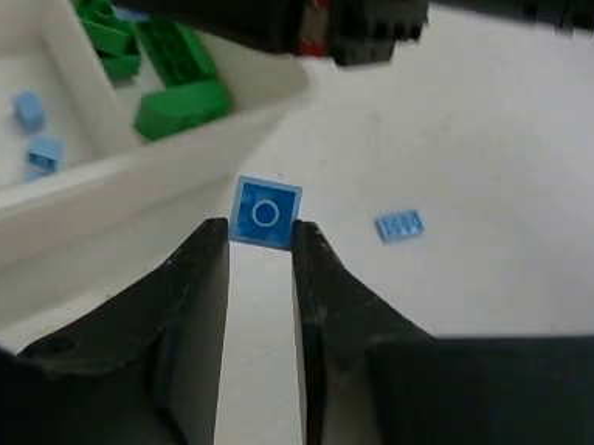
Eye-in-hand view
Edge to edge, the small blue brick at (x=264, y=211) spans 0.016 metres.
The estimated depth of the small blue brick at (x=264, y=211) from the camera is 0.154 metres.
